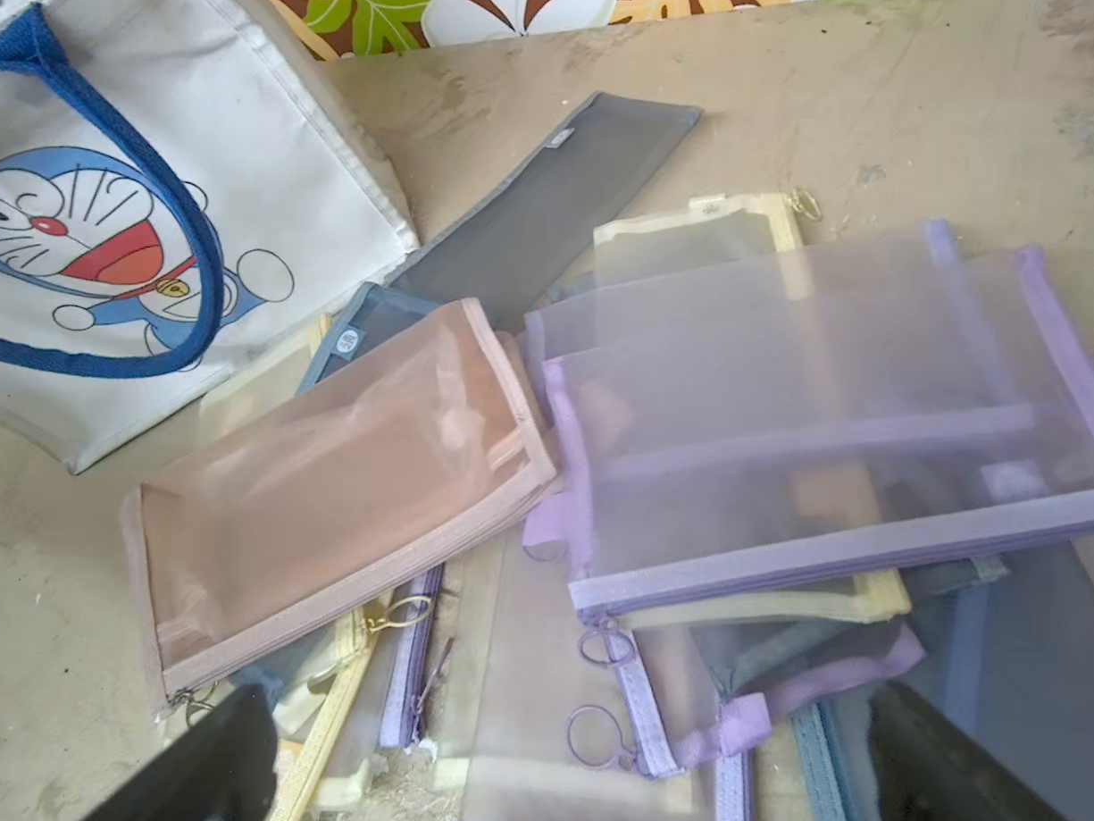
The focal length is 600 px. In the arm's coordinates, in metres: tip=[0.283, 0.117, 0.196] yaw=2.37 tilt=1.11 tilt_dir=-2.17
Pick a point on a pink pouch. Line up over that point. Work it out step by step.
Pink pouch: at (327, 500)
Spot straight below the gripper: (715, 786)
Offset right in the picture ≈ -0.189 m
Offset up in the picture ≈ 0.122 m
Picture right, in the arm's axes = (cos(yaw), sin(yaw)) = (cos(2.37), sin(2.37)) = (-0.717, 0.697)
Picture up, in the arm's axes = (-sin(yaw), cos(yaw)) = (-0.697, -0.717)
Move = offset right · picture right + offset up · picture up = -0.189 · (-0.717, 0.697) + 0.122 · (-0.697, -0.717) = (0.050, -0.219) m
New position = tip + move = (0.283, 0.117) + (0.050, -0.219) = (0.333, -0.102) m
Distance to move = √(0.050² + (-0.219)²) = 0.225 m
Already lined up (within 0.02 m)? 0.225 ≥ 0.02, so no
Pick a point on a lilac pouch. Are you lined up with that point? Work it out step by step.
Lilac pouch: at (828, 397)
Spot straight below the gripper: (715, 786)
Offset right in the picture ≈ 0.070 m
Offset up in the picture ≈ 0.132 m
Picture right, in the arm's axes = (cos(yaw), sin(yaw)) = (cos(2.37), sin(2.37)) = (-0.717, 0.697)
Picture up, in the arm's axes = (-sin(yaw), cos(yaw)) = (-0.697, -0.717)
Move = offset right · picture right + offset up · picture up = 0.070 · (-0.717, 0.697) + 0.132 · (-0.697, -0.717) = (-0.142, -0.046) m
New position = tip + move = (0.283, 0.117) + (-0.142, -0.046) = (0.141, 0.071) m
Distance to move = √((-0.142)² + (-0.046)²) = 0.149 m
Lined up (within 0.02 m)? 0.149 ≥ 0.02, so no
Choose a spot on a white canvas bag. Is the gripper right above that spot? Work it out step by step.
White canvas bag: at (288, 196)
Spot straight below the gripper: (715, 786)
Offset right in the picture ≈ -0.228 m
Offset up in the picture ≈ 0.305 m
Picture right, in the arm's axes = (cos(yaw), sin(yaw)) = (cos(2.37), sin(2.37)) = (-0.717, 0.697)
Picture up, in the arm's axes = (-sin(yaw), cos(yaw)) = (-0.697, -0.717)
Move = offset right · picture right + offset up · picture up = -0.228 · (-0.717, 0.697) + 0.305 · (-0.697, -0.717) = (-0.049, -0.378) m
New position = tip + move = (0.283, 0.117) + (-0.049, -0.378) = (0.234, -0.261) m
Distance to move = √((-0.049)² + (-0.378)²) = 0.381 m
Lined up (within 0.02 m)? 0.381 ≥ 0.02, so no
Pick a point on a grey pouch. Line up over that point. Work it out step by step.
Grey pouch: at (549, 196)
Spot straight below the gripper: (715, 786)
Offset right in the picture ≈ -0.075 m
Offset up in the picture ≈ 0.343 m
Picture right, in the arm's axes = (cos(yaw), sin(yaw)) = (cos(2.37), sin(2.37)) = (-0.717, 0.697)
Picture up, in the arm's axes = (-sin(yaw), cos(yaw)) = (-0.697, -0.717)
Move = offset right · picture right + offset up · picture up = -0.075 · (-0.717, 0.697) + 0.343 · (-0.697, -0.717) = (-0.185, -0.298) m
New position = tip + move = (0.283, 0.117) + (-0.185, -0.298) = (0.098, -0.181) m
Distance to move = √((-0.185)² + (-0.298)²) = 0.351 m
Already lined up (within 0.02 m)? 0.351 ≥ 0.02, so no
